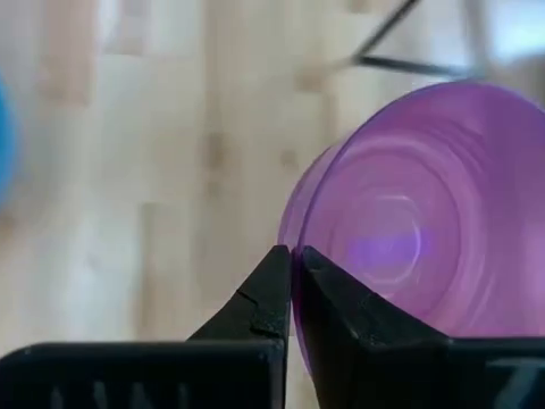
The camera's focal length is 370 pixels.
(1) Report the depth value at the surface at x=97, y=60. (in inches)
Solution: 12.0 inches
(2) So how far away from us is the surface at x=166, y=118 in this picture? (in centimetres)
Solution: 31.1 centimetres
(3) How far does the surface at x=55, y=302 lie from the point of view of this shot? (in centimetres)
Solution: 26.5 centimetres
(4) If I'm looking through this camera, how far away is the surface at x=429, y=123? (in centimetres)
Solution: 14.1 centimetres
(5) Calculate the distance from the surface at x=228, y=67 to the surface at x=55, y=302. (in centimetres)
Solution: 24.0 centimetres
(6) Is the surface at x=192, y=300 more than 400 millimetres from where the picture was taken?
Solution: no
